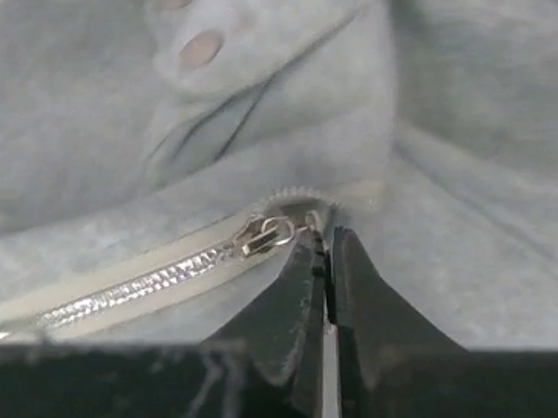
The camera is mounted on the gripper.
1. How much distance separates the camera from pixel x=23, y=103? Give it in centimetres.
Around 27 cm
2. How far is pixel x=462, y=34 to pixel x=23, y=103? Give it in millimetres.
Around 187 mm
